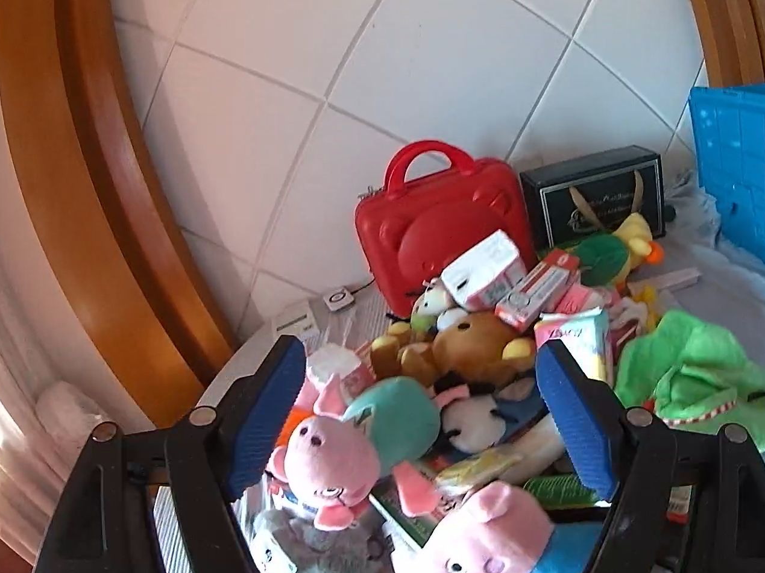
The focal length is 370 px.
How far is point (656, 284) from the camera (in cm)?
51.1
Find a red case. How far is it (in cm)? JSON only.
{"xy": [443, 222], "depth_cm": 58.8}
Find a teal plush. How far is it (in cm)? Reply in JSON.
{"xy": [401, 415], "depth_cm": 31.4}
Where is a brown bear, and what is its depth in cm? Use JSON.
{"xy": [474, 343], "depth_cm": 38.0}
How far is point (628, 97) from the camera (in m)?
0.790
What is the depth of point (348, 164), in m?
0.778
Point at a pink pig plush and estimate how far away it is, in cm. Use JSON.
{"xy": [323, 457], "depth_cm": 23.1}
